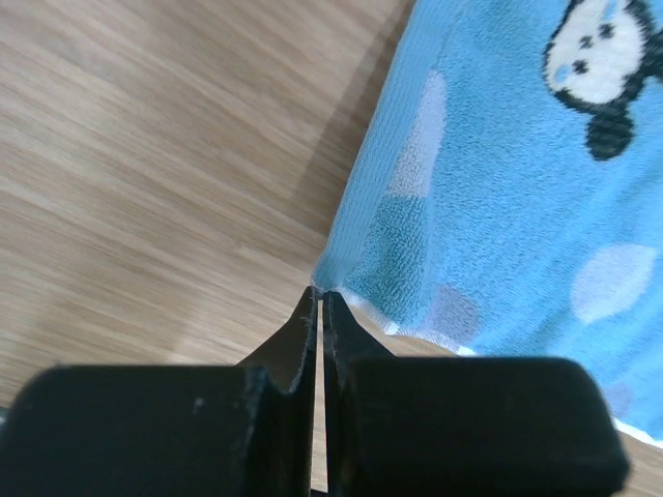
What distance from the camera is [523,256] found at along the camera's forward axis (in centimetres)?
17.2

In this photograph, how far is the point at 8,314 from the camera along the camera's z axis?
0.155 m

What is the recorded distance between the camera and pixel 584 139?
0.506 ft

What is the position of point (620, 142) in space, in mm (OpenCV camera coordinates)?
(111, -42, 156)

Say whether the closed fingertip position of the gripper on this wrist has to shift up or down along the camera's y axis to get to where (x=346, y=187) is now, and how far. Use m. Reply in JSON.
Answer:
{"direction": "up", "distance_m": 0.041}

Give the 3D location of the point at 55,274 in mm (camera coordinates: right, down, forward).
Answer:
(-104, 9, 151)

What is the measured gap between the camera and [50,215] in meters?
0.141

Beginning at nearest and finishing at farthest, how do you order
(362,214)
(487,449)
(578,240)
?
(487,449) → (362,214) → (578,240)

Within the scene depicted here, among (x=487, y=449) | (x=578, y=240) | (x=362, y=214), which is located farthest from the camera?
(x=578, y=240)

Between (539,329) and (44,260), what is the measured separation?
0.209 meters

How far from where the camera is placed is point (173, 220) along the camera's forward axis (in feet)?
0.486

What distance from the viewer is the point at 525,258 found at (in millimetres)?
172

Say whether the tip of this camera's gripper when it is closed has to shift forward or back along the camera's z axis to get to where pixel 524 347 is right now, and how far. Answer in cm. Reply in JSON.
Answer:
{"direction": "forward", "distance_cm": 4.2}

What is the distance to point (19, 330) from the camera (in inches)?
6.25

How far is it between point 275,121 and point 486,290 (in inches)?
4.42

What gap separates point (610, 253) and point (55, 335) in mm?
238

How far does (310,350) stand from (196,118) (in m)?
0.088

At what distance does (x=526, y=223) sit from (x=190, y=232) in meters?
0.134

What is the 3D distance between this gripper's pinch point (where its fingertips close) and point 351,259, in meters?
0.020

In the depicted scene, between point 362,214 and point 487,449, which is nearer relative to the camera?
point 487,449

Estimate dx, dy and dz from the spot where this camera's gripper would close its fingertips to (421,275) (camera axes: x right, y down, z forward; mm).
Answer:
(39, -8, 15)

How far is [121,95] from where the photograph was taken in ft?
0.418

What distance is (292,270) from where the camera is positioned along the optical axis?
6.50 inches

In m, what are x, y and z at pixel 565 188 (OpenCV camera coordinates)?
(0.093, -0.025, 0.162)

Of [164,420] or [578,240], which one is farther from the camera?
[578,240]

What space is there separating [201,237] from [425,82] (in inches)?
3.84

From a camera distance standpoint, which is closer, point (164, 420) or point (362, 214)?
point (164, 420)
